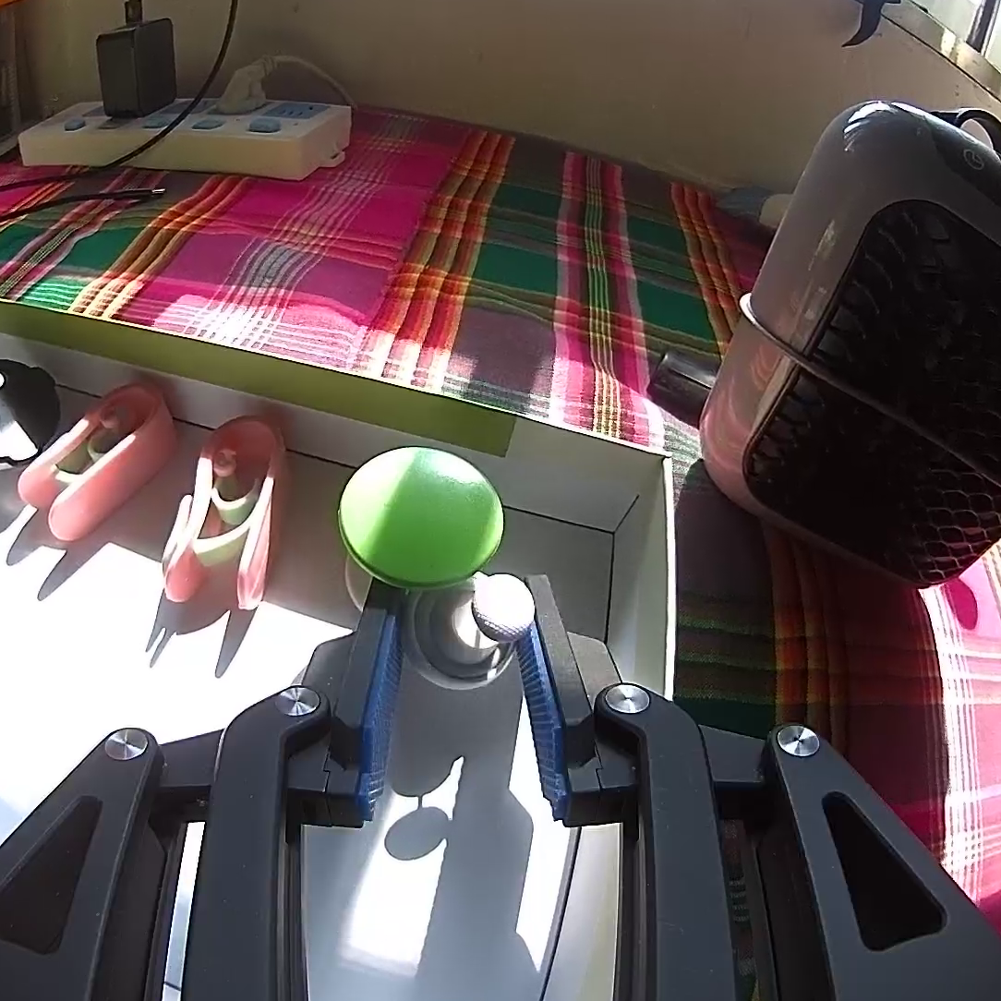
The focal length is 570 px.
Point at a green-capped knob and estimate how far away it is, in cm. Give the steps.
Position in the image: (419, 515)
Edges: (338, 518), (502, 518)
Apparent size = 502 - 338 = 164 px
Actual size ≈ 3.4 cm
Depth = focal length · actual size / apparent size = 570 · 3.4 / 164 = 11.8 cm
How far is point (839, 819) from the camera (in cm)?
5.0
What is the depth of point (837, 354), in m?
0.11
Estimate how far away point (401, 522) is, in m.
0.11
